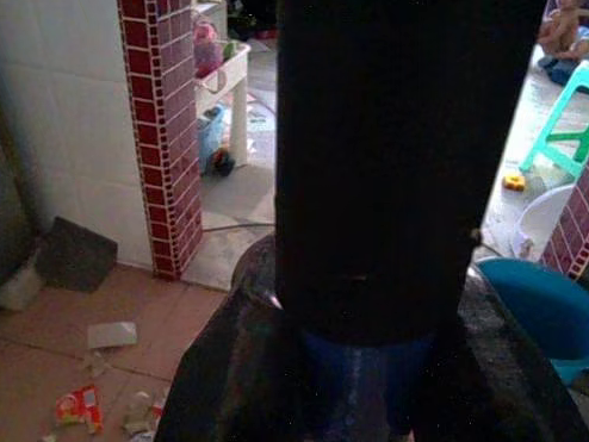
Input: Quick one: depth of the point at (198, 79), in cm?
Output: 122.1cm
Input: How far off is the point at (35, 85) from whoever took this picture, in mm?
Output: 1006mm
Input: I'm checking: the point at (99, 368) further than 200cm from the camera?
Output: no
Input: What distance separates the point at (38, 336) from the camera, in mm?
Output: 1026mm
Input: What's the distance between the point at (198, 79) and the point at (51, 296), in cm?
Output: 62.0cm
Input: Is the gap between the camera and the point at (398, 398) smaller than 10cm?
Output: yes
